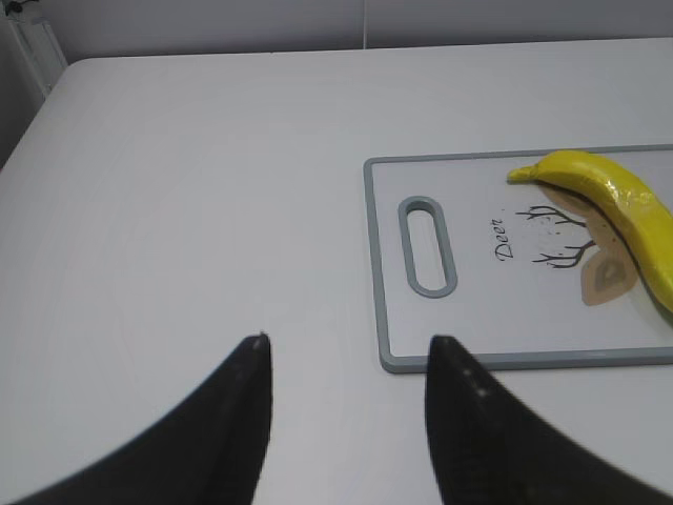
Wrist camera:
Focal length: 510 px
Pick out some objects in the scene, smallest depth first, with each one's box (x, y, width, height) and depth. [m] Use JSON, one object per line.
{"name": "white cutting board", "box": [365, 147, 308, 225], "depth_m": 0.410}
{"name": "yellow banana", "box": [508, 150, 165, 162], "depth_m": 0.414}

